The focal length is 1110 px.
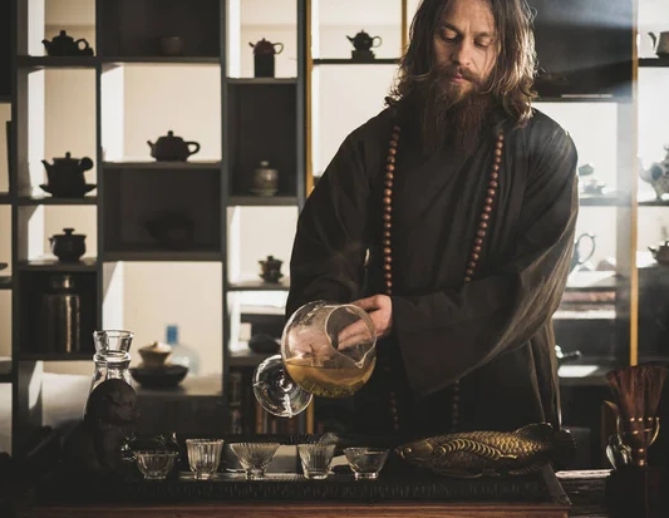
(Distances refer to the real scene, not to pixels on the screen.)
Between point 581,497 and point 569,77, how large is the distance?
9.37 feet

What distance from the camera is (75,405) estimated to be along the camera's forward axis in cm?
465

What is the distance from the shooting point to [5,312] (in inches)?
235

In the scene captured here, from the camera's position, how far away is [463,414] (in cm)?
212

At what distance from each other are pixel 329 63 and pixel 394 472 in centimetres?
283

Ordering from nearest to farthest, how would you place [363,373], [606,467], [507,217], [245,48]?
[363,373] < [507,217] < [606,467] < [245,48]

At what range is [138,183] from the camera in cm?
452

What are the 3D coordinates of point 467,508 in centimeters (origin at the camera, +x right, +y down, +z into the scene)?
(18, 33, 149)

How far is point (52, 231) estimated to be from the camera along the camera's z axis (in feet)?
20.8

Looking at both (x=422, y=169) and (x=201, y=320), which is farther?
(x=201, y=320)

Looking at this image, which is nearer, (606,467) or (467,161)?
(467,161)

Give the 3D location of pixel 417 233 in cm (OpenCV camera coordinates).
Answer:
(16, -5, 212)

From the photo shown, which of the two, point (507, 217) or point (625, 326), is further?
point (625, 326)

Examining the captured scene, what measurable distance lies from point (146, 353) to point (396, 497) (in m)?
2.95

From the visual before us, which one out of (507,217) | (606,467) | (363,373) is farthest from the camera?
(606,467)

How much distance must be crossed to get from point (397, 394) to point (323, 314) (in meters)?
0.63

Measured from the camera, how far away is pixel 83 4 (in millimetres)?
6305

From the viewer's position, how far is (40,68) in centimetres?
443

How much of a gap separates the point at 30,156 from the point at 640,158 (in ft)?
7.86

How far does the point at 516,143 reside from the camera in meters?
2.12

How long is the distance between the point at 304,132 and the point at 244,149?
12.9 inches

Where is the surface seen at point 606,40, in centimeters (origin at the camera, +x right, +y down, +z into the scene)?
(106, -85, 433)

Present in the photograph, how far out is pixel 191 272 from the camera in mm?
6266
